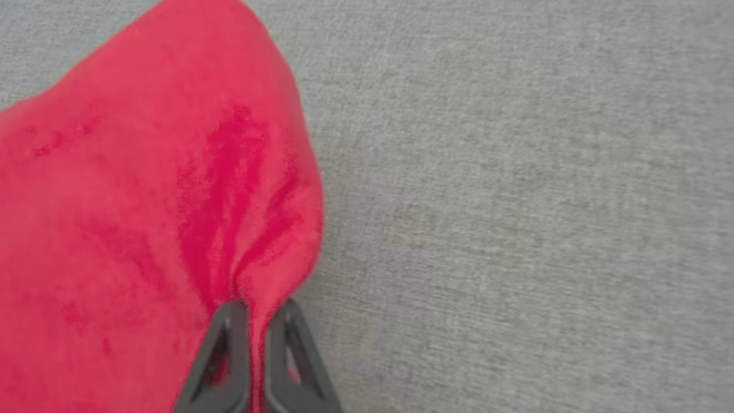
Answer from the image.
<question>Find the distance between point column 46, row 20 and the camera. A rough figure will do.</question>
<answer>233 mm.</answer>
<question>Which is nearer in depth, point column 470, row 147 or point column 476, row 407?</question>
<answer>Point column 476, row 407.</answer>
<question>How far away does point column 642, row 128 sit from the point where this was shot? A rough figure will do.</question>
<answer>176 mm.</answer>
